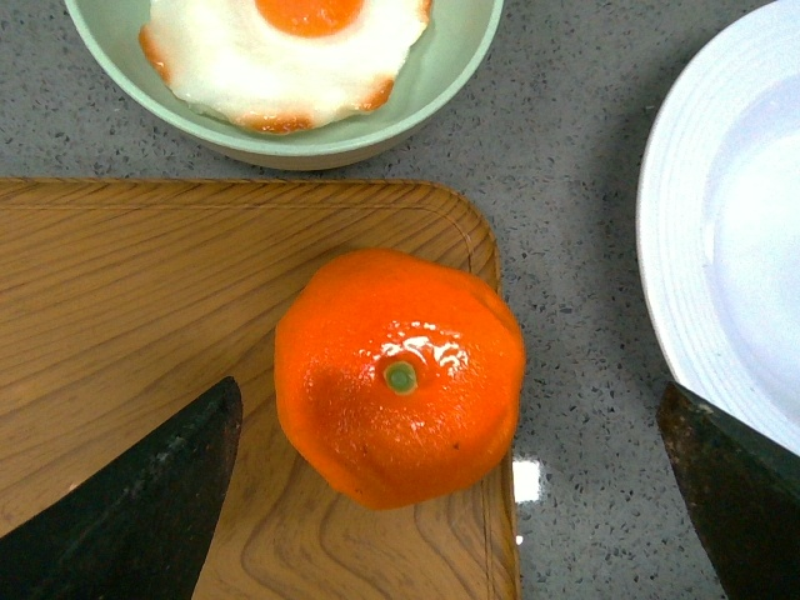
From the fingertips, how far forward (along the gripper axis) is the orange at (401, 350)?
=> 2.3 cm
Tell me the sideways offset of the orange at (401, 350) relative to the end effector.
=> 1.0 cm left
